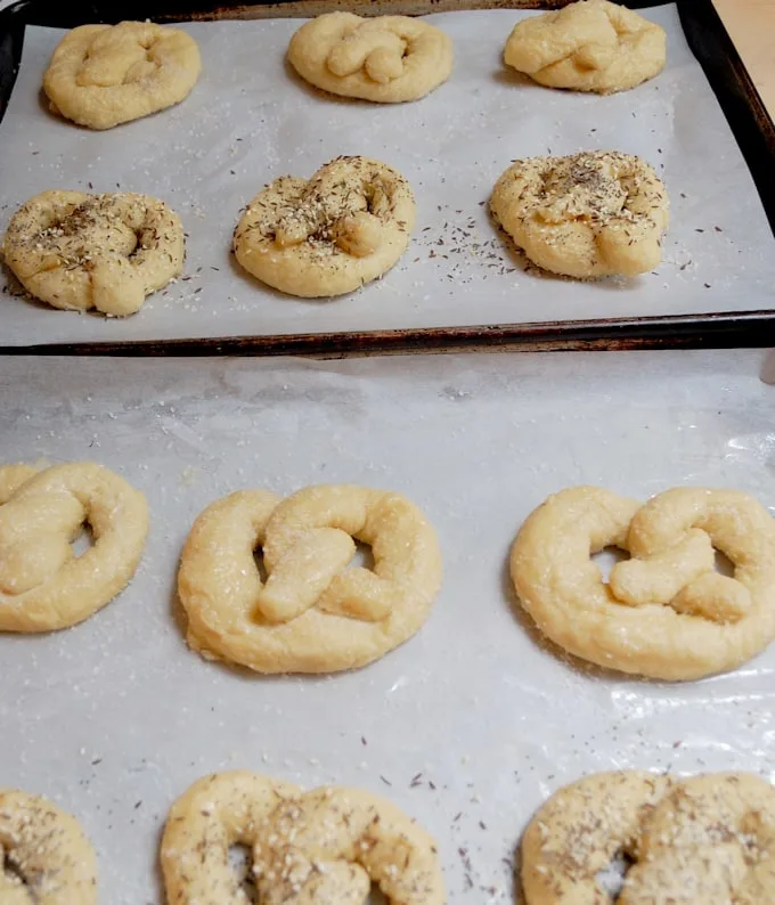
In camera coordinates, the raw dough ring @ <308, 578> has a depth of five hundred twenty-one millimetres.
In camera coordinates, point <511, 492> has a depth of five hundred sixty-seven millimetres.
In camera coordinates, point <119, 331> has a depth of six hundred seventeen millimetres.
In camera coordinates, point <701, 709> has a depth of five hundred twelve millimetres.
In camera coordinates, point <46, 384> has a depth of five hundred eighty-seven millimetres.
